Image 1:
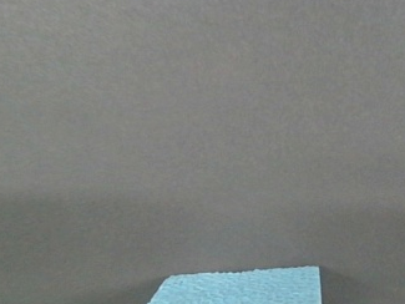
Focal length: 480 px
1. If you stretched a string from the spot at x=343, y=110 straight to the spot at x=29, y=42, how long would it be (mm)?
~120 mm
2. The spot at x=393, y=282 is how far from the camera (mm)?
178 mm from the camera.
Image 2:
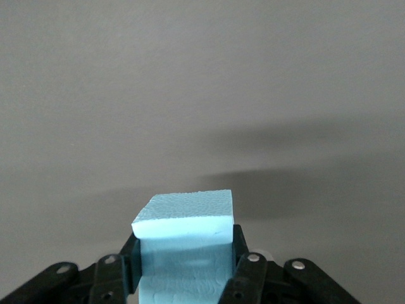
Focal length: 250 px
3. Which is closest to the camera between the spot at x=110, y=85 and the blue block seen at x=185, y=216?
The blue block seen at x=185, y=216 is nearer.
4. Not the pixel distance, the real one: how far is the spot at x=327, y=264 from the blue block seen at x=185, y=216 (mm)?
299 mm
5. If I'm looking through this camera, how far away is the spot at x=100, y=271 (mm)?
Approximately 106 mm.
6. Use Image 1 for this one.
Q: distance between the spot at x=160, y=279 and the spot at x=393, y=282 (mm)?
Approximately 93 mm.
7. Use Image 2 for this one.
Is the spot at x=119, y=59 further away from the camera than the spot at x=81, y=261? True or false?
false
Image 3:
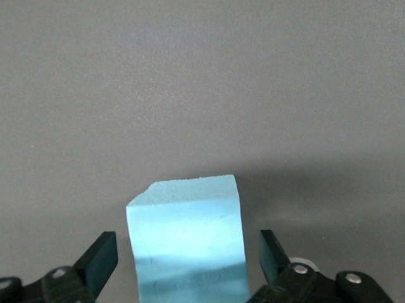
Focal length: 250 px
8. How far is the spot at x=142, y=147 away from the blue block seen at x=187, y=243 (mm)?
Best guess: 86 mm.
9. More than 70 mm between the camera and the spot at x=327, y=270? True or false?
true
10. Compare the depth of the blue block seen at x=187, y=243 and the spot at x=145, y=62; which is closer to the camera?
The blue block seen at x=187, y=243 is closer to the camera.
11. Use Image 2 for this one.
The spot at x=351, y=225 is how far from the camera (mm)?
322 mm from the camera.
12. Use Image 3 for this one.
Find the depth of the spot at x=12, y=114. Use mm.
It's 184 mm away.
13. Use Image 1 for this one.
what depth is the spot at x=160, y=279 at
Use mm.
Approximately 195 mm.
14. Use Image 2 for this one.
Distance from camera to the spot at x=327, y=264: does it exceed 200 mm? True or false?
true
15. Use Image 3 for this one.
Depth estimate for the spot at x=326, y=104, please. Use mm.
The depth is 170 mm.
